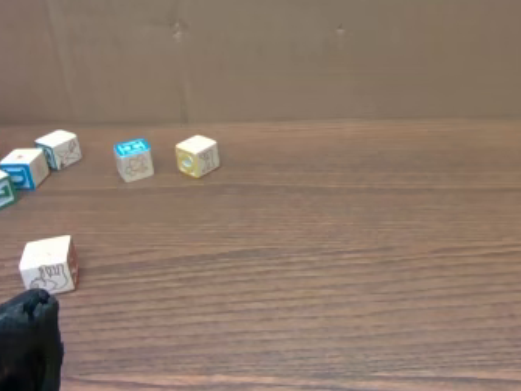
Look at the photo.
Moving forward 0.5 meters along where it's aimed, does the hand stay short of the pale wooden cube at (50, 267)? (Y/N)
N

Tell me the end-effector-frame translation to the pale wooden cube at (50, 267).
left by 19.3 centimeters, down by 16.0 centimeters, forward by 20.8 centimeters

